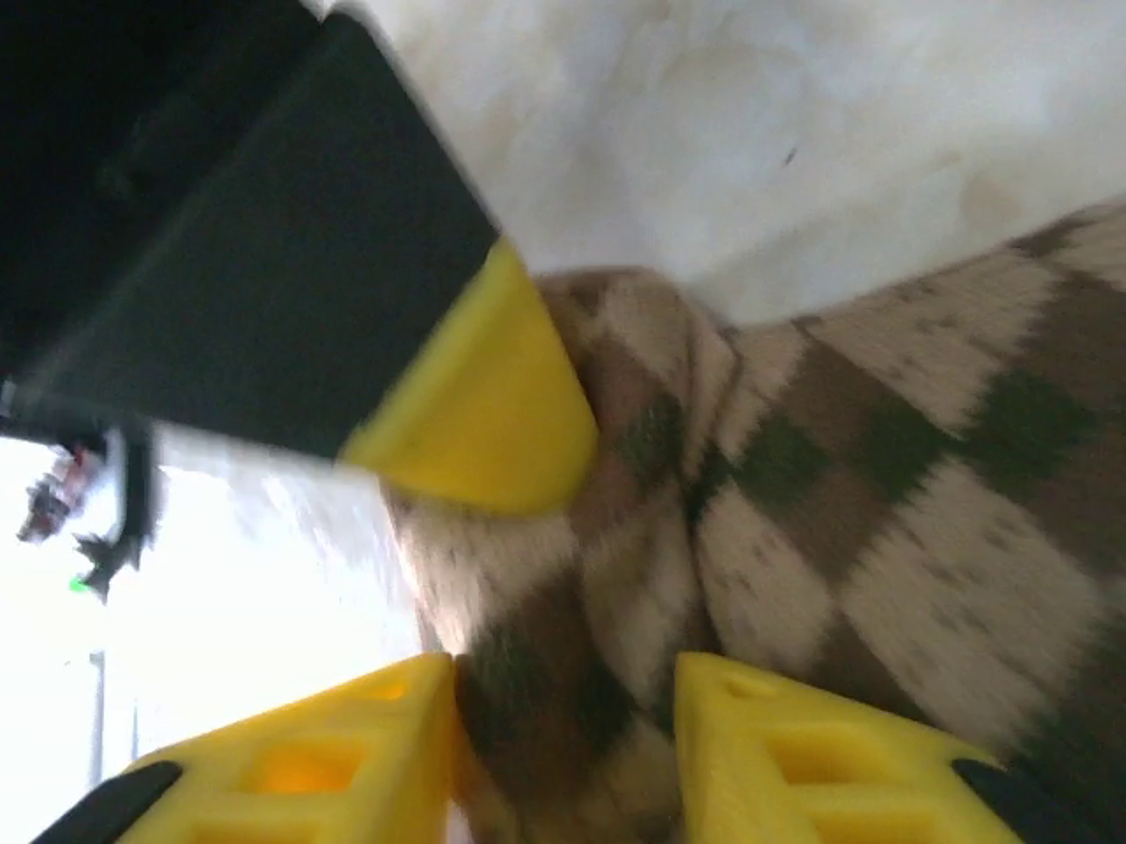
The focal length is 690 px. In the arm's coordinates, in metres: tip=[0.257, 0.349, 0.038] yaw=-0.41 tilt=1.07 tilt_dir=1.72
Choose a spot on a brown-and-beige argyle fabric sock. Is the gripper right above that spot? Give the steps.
Brown-and-beige argyle fabric sock: pixel (862, 500)
Spot straight below the gripper: (598, 691)
Gap right in the picture ≈ 0.035 m
Gap up in the picture ≈ 0.024 m
Picture right, in the arm's axes = (cos(yaw), sin(yaw)) = (cos(-0.41), sin(-0.41)) = (0.917, -0.399)
Picture up, in the arm's axes = (-sin(yaw), cos(yaw)) = (0.399, 0.917)
Move = gap right × picture right + gap up × picture up = 0.035 × (0.917, -0.399) + 0.024 × (0.399, 0.917) = (0.042, 0.008) m
Target = tip + move = (0.257, 0.349) + (0.042, 0.008) = (0.299, 0.357) m
Distance to move = √(0.042² + 0.008²) = 0.043 m
Lined up (within 0.02 m)? 0.043 ≥ 0.02, so no
